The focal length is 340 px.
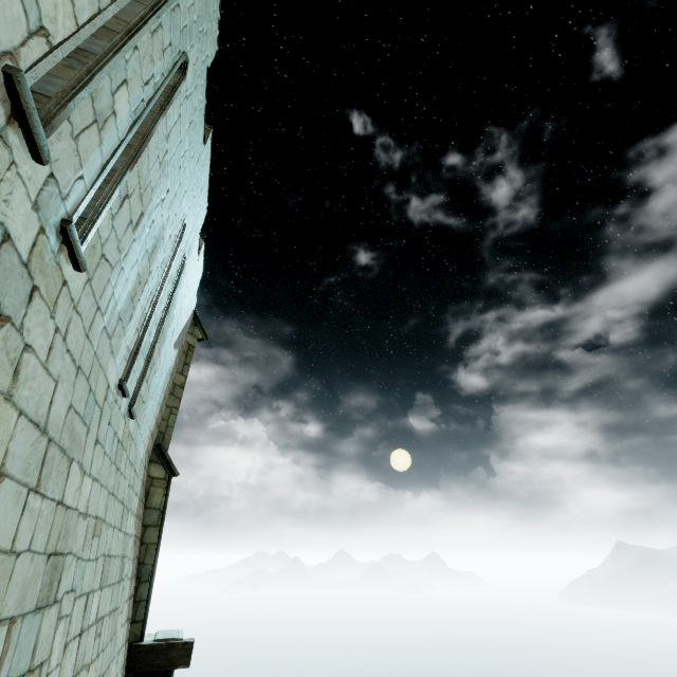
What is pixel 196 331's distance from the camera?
11.0m

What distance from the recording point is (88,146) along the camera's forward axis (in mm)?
2592

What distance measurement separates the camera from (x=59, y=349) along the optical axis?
2.56m

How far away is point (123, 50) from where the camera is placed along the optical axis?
9.10 feet

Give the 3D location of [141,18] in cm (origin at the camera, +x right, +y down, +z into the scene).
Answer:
(-178, -289, 306)

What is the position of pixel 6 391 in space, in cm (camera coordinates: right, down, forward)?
(-185, 30, 189)

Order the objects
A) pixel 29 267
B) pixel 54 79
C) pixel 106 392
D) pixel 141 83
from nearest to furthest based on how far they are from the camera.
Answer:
pixel 29 267 < pixel 54 79 < pixel 141 83 < pixel 106 392

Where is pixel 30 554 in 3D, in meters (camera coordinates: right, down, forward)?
(-2.10, 1.47, 2.30)

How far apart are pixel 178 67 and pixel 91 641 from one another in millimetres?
7133

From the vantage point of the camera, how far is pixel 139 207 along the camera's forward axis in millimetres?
3975

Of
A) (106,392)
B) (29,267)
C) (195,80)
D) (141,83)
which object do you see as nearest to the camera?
(29,267)

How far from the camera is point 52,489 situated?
2.61 metres

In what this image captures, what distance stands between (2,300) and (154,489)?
27.0 ft

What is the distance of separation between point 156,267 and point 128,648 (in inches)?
314

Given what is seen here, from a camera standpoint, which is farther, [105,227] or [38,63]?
[105,227]

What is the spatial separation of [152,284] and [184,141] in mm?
2321

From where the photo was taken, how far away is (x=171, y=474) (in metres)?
8.91

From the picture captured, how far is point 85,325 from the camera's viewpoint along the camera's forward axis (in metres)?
3.13

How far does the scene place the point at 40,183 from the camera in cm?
211

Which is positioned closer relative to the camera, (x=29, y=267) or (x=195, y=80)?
(x=29, y=267)

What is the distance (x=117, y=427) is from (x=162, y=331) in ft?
8.41

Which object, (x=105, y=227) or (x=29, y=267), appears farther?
(x=105, y=227)

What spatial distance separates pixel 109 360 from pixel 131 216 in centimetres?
170
